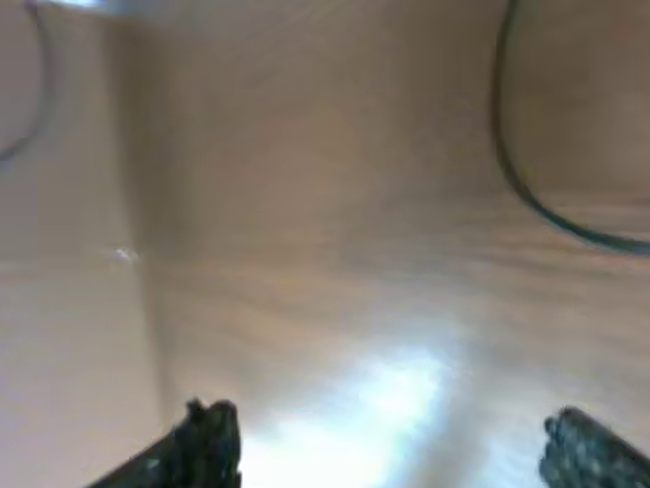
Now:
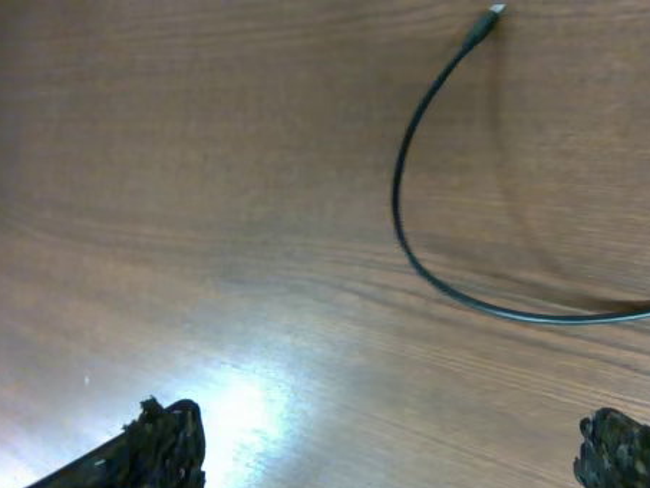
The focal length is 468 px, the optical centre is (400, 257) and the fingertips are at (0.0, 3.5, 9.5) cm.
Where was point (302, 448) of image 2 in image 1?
[448, 435]
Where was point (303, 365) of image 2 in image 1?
[444, 348]
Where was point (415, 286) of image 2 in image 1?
[551, 237]
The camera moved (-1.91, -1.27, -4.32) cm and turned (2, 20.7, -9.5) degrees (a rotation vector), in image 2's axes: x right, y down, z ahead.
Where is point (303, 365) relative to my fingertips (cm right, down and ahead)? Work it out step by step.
Same point in image 1: (444, 348)
Lens distortion: small
With the camera's turn undone = (444, 348) rotated by (-2, -20.7, 9.5) degrees = (254, 361)
Disparity in x = 254 − 303 = -49 px
Pixels from centre = 254 − 400 = -146 px
Depth = (focal length × move right − pixels from centre × move ahead) ÷ disparity = (468 × (-1.91) − (-146) × (-4.32)) ÷ (-49) = (-893.88 − 630.72) ÷ (-49) = -1524.6 ÷ (-49) = 31.1 cm
Right of the camera = (x − centre x) × depth ÷ focal length = (303 − 400) × 31.1 ÷ 468 = -6.4 cm
Down from the camera = (y − centre y) × depth ÷ focal length = (365 − 257) × 31.1 ÷ 468 = 7.2 cm
From the fingertips = (right, down, depth) − fingertips = (-6.4, 7.2, 31.1) − (0.0, 3.5, 9.5) = (-6.4, 3.7, 21.6) cm
Between the fingers? no
